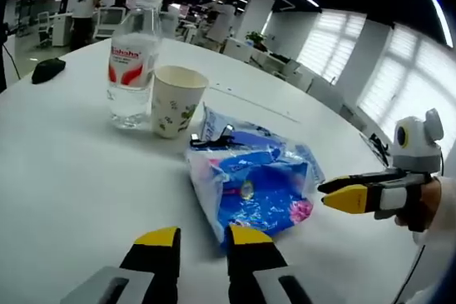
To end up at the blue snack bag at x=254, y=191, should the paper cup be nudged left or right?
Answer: right
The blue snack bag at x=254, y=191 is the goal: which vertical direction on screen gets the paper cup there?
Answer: down
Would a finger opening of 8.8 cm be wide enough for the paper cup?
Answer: yes
